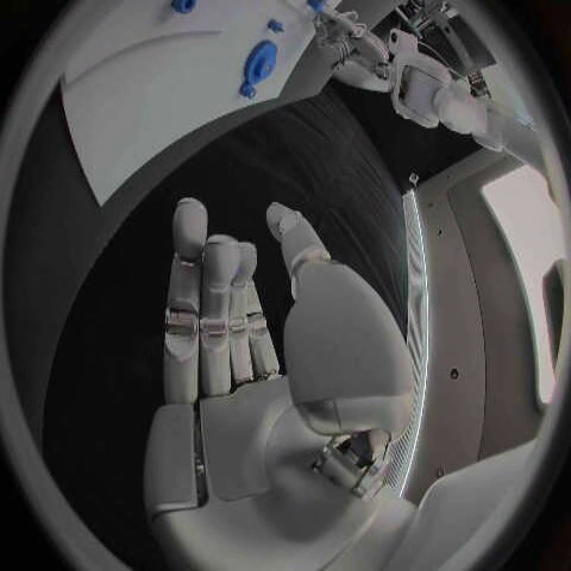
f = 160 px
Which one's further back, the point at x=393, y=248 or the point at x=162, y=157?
the point at x=393, y=248
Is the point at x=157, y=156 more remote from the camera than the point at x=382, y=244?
no
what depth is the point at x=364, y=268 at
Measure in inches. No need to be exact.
approx. 43in
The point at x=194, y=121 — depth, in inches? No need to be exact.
approx. 6in
